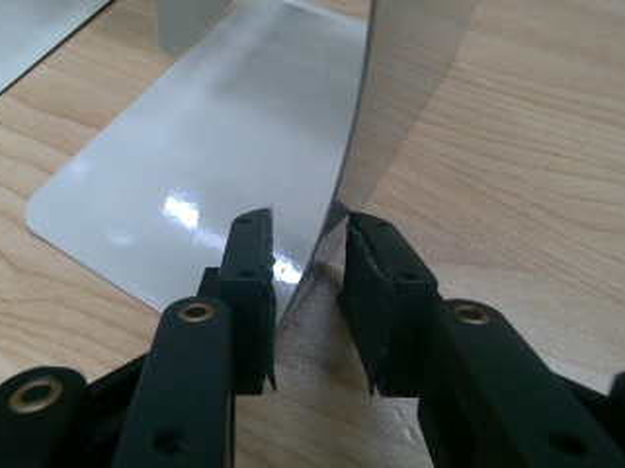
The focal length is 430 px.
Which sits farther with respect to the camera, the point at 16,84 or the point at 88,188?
the point at 16,84

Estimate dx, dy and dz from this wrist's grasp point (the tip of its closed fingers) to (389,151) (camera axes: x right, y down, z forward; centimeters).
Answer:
(2.4, -3.2, 1.8)

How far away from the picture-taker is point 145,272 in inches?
4.39

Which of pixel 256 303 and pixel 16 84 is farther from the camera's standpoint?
pixel 16 84

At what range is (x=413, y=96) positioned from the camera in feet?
0.42

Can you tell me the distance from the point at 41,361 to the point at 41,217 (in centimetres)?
4.4

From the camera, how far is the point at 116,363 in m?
0.10

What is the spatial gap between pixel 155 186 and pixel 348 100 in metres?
0.07

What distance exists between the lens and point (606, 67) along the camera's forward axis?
0.17m

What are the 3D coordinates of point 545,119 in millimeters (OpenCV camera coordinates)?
(78, -39, 150)

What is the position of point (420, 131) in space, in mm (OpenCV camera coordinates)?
(35, -34, 144)

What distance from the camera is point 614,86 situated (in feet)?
0.53

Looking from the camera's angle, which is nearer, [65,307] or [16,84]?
[65,307]

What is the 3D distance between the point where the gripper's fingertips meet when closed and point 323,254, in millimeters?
5

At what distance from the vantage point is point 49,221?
0.12m

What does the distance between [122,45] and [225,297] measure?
13.7cm

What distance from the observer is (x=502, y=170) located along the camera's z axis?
137mm

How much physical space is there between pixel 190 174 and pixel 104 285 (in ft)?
0.14

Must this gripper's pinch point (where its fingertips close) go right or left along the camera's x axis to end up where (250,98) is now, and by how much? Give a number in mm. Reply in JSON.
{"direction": "left", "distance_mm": 20}

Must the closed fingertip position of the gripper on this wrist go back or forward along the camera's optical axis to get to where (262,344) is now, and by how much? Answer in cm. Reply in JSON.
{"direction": "back", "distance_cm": 4.0}

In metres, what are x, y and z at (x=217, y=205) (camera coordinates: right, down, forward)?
(-0.028, -0.008, 0.124)

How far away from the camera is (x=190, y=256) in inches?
4.51

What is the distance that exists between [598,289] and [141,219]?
12.6cm

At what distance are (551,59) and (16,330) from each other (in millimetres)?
199

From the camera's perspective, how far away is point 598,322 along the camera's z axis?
0.372ft

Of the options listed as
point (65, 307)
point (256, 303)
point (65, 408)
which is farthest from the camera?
point (65, 307)

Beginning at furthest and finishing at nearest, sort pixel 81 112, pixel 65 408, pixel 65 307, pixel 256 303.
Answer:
1. pixel 81 112
2. pixel 65 307
3. pixel 256 303
4. pixel 65 408
